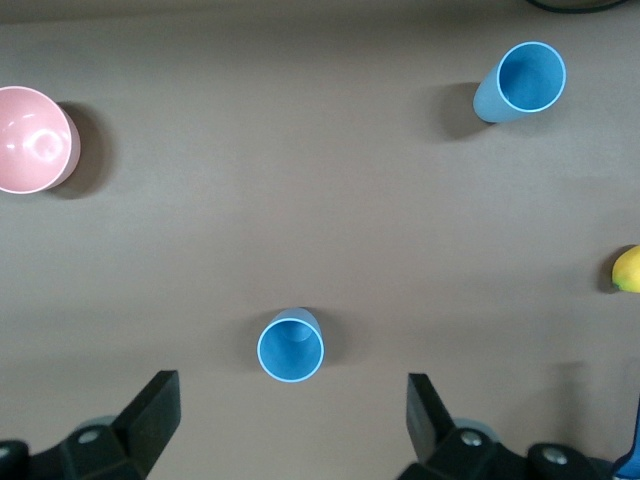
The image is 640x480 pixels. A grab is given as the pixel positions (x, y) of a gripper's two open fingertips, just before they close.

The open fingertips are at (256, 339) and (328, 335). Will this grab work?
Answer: Yes

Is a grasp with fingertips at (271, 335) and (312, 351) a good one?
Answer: No

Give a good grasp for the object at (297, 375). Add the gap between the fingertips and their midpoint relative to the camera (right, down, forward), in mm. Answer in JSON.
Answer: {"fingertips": [[257, 335], [327, 351]], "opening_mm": 90, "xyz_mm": [-38, 127, 483]}

